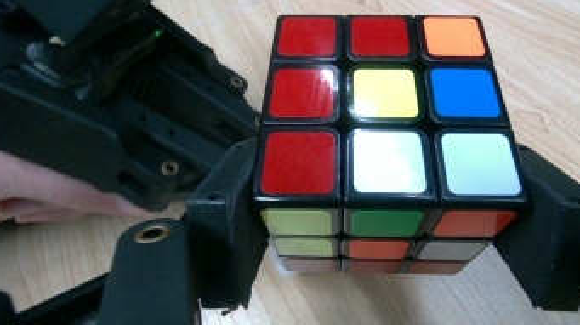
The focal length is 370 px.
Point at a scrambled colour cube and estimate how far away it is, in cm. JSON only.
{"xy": [388, 114], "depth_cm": 7.8}
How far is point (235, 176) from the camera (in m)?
0.073
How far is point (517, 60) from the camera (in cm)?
24.2
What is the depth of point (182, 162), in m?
0.119
